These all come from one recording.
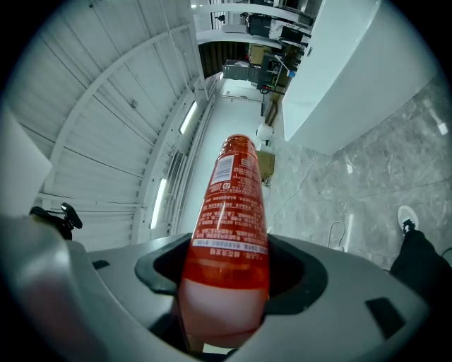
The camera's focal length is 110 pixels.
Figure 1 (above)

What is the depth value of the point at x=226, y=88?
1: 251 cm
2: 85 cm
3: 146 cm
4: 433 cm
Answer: 4
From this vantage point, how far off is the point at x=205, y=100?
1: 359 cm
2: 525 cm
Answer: 1
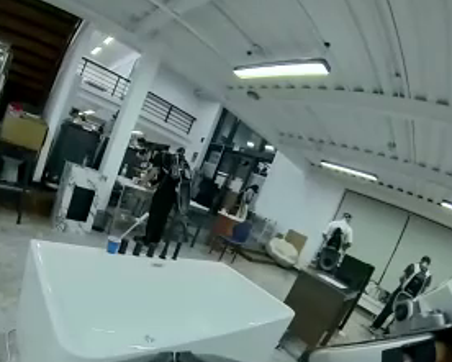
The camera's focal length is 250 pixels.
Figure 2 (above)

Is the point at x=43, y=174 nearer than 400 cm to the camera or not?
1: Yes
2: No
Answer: 1
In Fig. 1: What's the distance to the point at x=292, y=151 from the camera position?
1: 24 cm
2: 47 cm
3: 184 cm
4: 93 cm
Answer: 3
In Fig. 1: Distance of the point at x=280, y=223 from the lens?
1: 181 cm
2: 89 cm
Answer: 1
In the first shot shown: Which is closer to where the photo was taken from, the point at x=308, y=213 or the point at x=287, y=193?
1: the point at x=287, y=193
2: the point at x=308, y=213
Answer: 2
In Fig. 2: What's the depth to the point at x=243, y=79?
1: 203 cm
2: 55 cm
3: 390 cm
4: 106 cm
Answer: 3
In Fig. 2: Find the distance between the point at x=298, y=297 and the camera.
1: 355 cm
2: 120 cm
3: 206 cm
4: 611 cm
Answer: 3
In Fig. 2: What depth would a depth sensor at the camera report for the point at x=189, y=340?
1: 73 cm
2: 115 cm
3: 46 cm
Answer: 1
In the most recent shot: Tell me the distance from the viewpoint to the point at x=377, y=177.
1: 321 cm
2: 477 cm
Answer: 2
